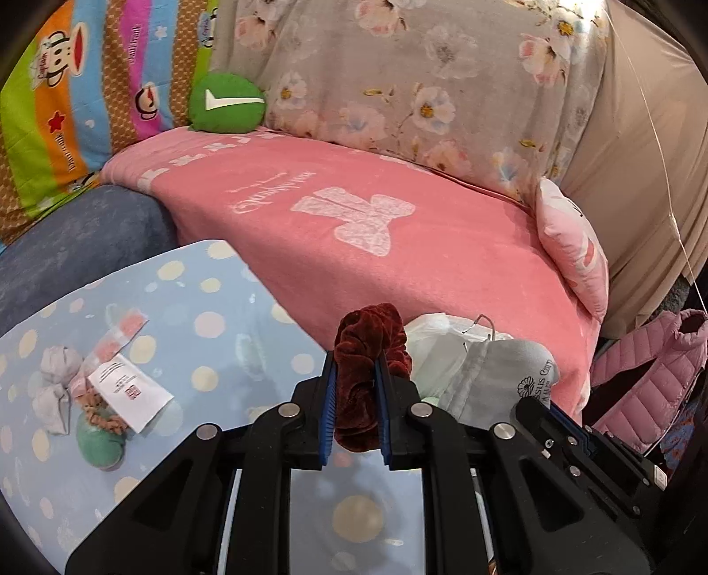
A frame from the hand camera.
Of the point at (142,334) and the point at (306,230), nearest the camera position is the point at (142,334).
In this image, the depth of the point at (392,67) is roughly 70.7 cm.
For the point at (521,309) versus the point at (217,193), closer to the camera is the point at (521,309).
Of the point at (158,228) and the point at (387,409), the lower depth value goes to the point at (387,409).
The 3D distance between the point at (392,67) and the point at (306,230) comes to 73.5 cm.
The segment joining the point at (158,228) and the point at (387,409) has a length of 77.5 cm.
